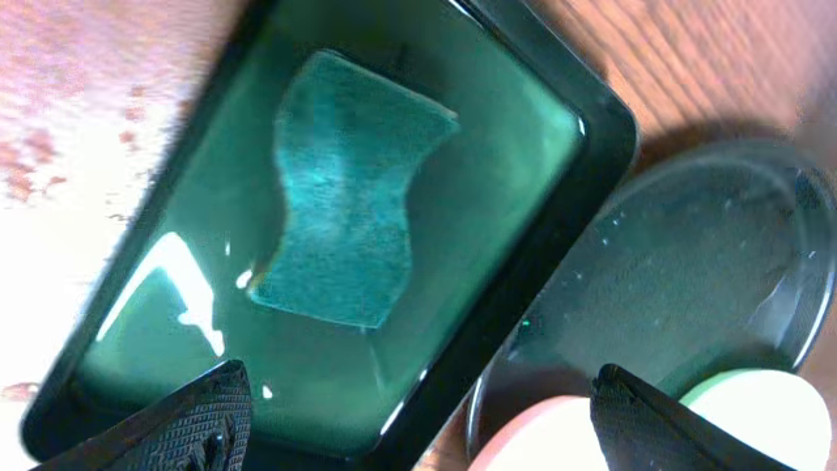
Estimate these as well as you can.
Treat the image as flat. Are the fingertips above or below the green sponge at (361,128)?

below

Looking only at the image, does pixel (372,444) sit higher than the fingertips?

no

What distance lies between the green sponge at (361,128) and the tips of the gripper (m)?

0.118 m

